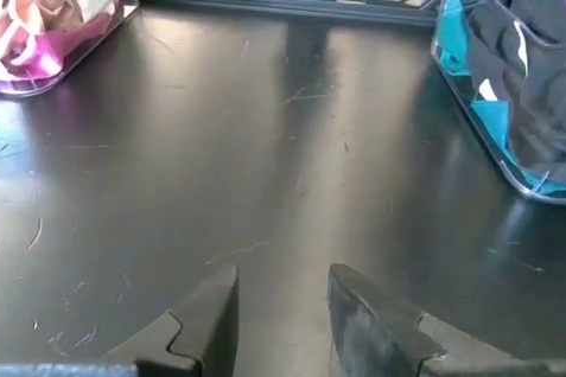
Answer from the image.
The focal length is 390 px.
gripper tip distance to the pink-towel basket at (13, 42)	13.9 inches
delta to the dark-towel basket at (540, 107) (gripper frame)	right 6.5 inches, then up 1.5 inches, then forward 5.8 inches
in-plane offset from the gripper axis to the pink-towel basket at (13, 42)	left 8.6 inches, then up 3.4 inches
